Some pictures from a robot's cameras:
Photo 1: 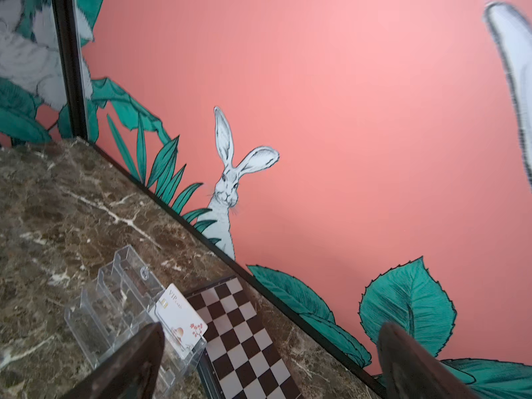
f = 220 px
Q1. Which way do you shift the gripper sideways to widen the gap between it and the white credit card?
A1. right

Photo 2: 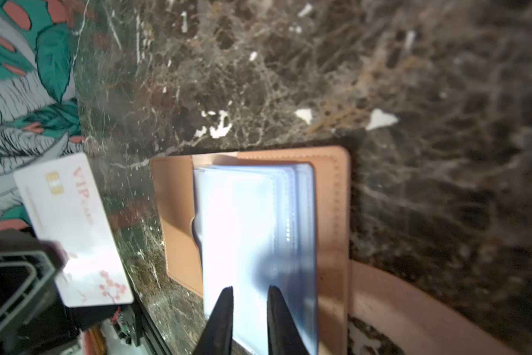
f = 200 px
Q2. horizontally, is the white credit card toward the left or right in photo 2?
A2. left

